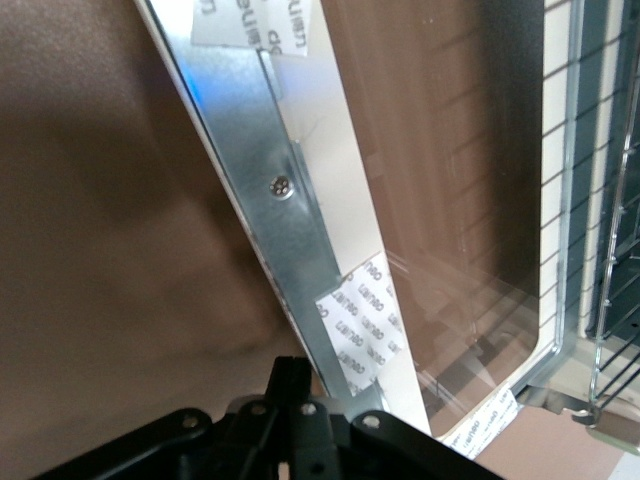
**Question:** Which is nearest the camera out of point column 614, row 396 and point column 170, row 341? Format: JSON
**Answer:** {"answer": "point column 170, row 341"}

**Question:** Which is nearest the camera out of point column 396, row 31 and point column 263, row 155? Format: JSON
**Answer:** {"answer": "point column 263, row 155"}

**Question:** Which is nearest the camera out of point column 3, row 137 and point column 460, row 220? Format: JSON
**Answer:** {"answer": "point column 3, row 137"}

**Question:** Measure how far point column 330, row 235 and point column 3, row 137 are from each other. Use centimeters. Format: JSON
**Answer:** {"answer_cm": 9}

